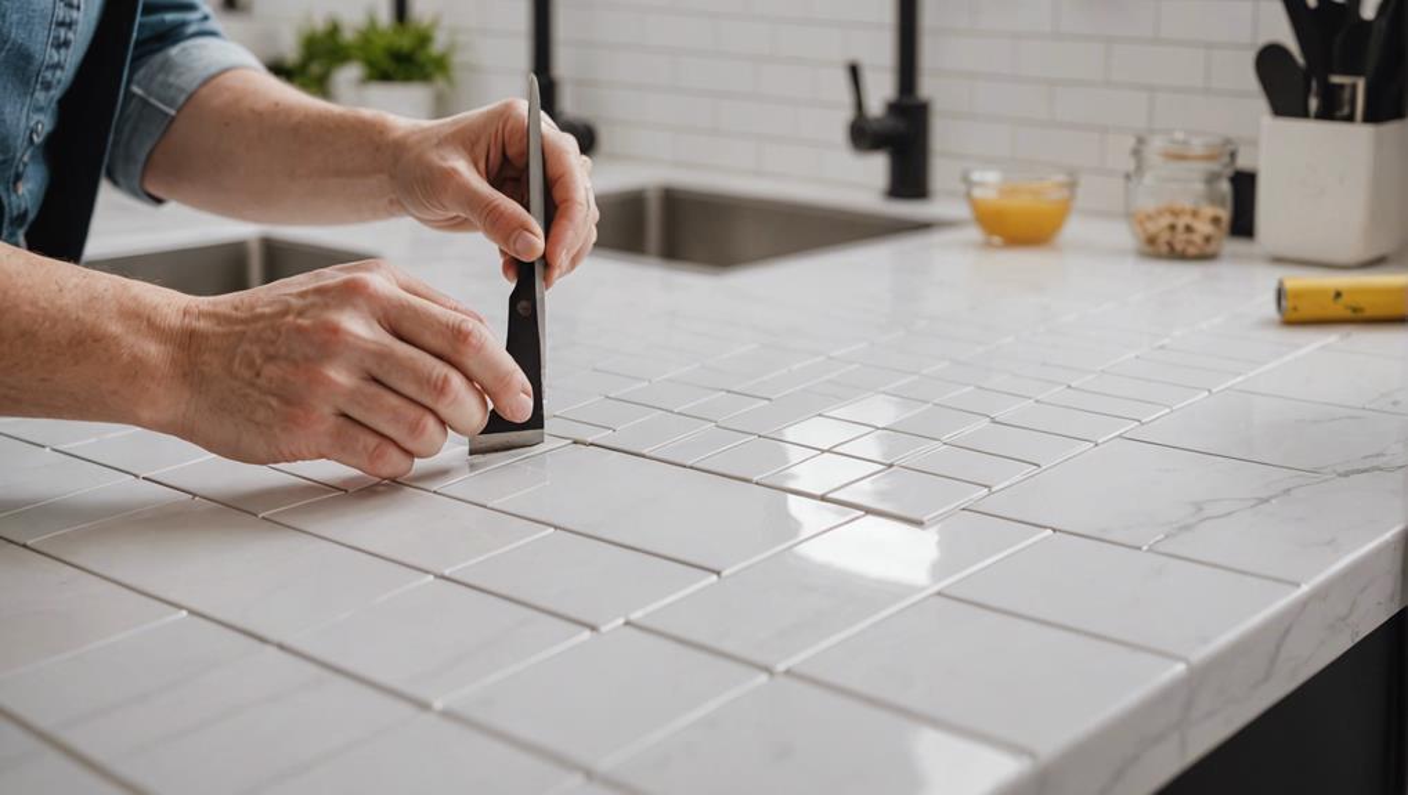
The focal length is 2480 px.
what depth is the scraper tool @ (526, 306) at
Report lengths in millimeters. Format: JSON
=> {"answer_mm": 1472}
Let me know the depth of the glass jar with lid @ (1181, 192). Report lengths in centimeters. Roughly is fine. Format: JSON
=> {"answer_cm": 202}
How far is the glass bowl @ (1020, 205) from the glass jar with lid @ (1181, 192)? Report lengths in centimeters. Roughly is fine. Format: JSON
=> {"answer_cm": 13}
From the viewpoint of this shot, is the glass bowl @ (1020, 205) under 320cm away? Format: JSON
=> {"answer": true}
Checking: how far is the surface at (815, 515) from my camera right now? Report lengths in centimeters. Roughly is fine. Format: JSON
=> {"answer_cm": 138}
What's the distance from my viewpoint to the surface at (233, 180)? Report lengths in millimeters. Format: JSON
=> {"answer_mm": 1828}
